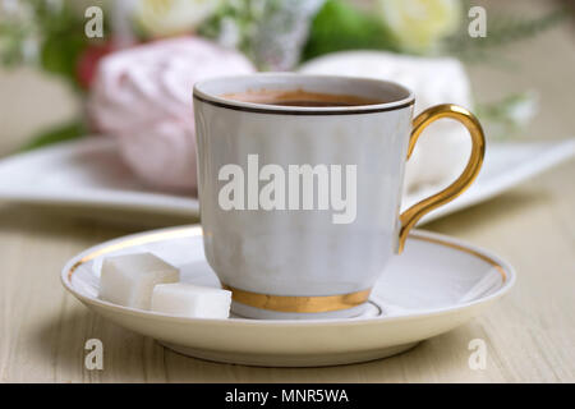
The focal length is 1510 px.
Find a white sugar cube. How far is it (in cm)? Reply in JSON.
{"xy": [191, 300], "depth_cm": 39.1}
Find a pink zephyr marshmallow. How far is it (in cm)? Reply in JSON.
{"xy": [159, 104], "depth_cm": 53.5}
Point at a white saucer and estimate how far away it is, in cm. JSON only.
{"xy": [376, 334], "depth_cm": 38.0}
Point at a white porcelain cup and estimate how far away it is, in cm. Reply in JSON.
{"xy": [330, 197], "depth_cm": 39.6}
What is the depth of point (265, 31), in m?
0.602
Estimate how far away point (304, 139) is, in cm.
39.3
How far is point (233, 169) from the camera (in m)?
0.402
